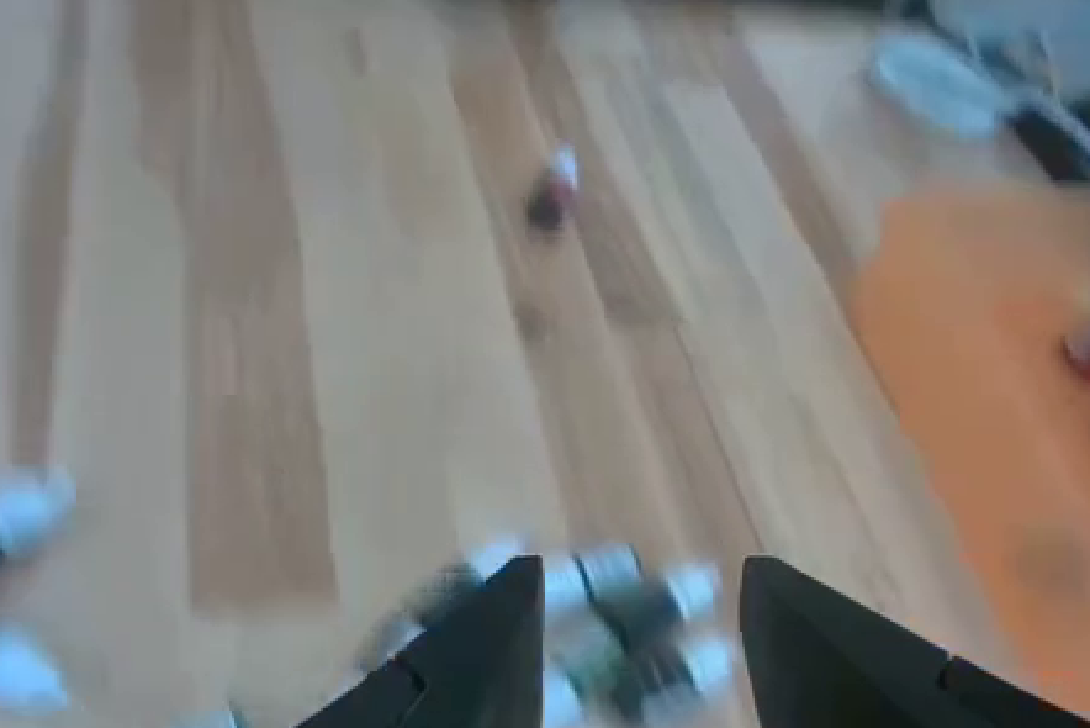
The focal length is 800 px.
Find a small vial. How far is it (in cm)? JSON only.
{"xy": [676, 674], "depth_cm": 26.6}
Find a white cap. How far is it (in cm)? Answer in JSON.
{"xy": [25, 504], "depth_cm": 24.6}
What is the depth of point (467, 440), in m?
0.32
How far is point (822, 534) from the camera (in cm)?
33.3
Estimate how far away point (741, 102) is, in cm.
49.3
